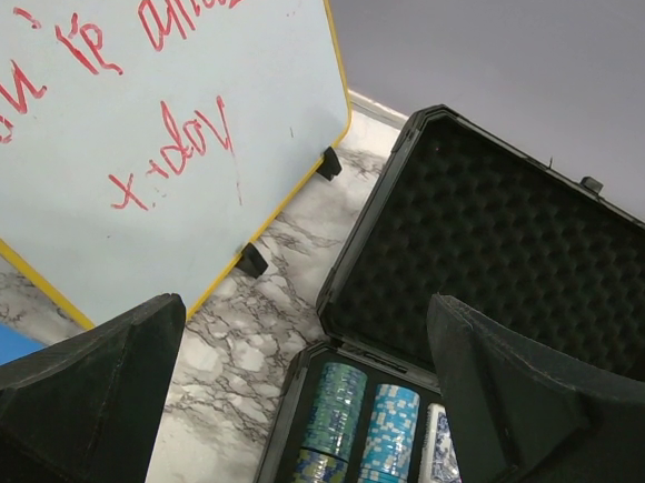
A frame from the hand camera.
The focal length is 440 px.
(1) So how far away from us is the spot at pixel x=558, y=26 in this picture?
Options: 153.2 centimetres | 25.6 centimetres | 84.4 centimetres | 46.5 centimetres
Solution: 46.5 centimetres
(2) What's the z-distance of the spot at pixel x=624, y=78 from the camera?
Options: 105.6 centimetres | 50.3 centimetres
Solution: 50.3 centimetres
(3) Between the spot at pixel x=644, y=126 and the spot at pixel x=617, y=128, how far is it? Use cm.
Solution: 2.9 centimetres
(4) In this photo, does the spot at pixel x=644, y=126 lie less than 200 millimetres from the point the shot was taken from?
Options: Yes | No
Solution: No
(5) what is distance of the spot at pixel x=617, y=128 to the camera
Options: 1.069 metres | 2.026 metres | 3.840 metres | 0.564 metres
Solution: 0.564 metres
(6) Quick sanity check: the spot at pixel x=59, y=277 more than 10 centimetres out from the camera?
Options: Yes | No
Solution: Yes
